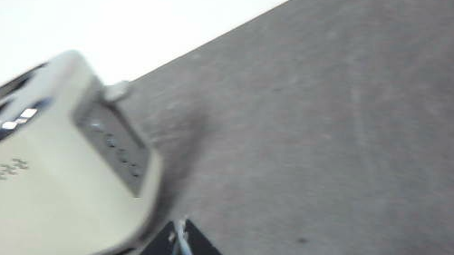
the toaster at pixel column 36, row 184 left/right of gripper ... left
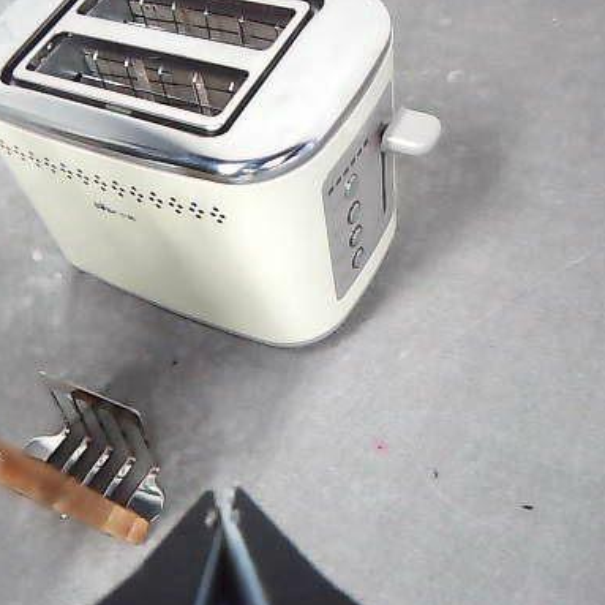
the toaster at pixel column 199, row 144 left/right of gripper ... left
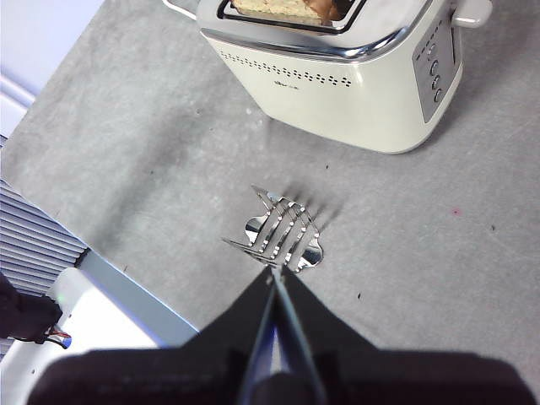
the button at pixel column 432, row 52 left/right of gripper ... right
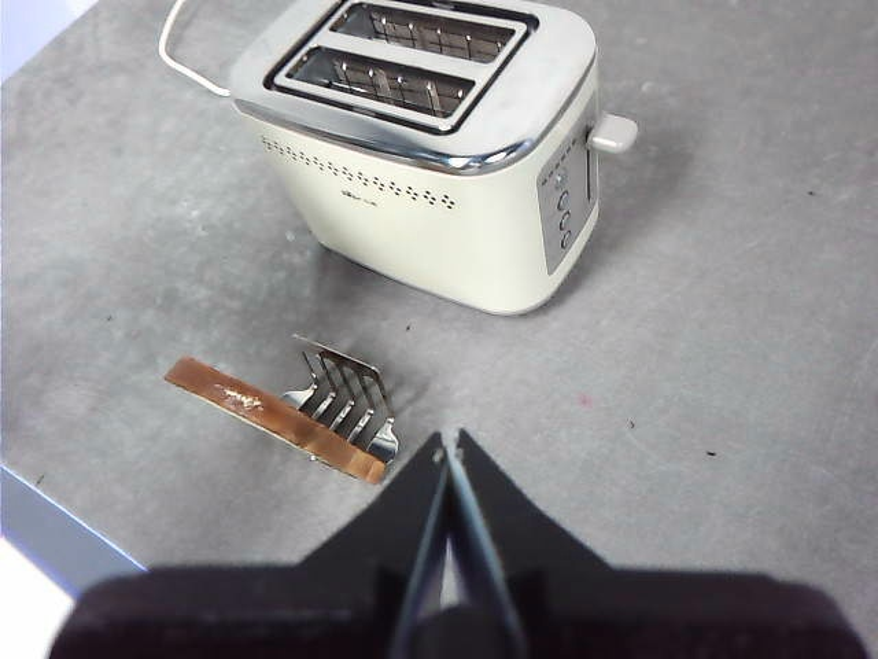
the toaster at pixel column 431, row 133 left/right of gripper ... left
